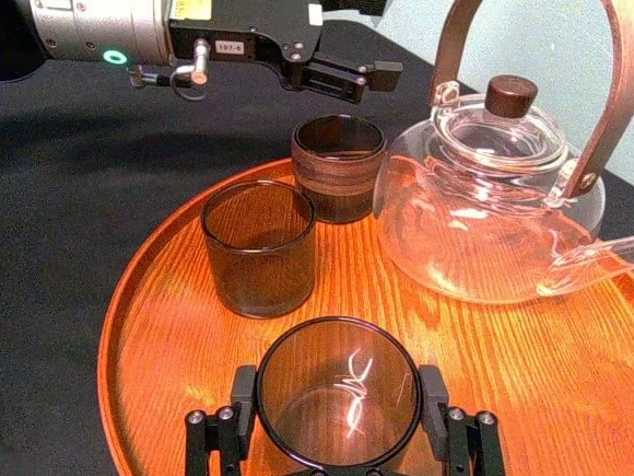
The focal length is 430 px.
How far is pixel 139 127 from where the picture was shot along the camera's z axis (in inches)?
18.22

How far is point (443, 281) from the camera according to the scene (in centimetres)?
26.7

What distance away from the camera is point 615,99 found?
0.19m

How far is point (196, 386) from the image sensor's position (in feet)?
0.76

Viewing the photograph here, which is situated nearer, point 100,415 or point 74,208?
point 100,415

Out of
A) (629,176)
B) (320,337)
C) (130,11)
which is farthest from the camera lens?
(629,176)

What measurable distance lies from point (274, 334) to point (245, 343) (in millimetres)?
18

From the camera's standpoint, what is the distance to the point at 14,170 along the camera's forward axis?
40.0 centimetres

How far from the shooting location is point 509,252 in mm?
242

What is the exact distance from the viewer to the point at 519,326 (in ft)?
0.86

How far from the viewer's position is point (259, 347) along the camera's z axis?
0.25m

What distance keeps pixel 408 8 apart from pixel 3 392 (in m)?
0.66

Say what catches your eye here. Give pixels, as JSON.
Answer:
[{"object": "glass", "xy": [337, 418]}]

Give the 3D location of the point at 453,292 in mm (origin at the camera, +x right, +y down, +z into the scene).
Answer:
(85, 34, 267)

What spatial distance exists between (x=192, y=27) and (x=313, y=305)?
195 mm

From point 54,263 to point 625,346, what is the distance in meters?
0.38

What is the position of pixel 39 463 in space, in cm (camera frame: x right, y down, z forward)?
(-13.3, 10.8, 20.4)

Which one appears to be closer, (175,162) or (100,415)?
(100,415)
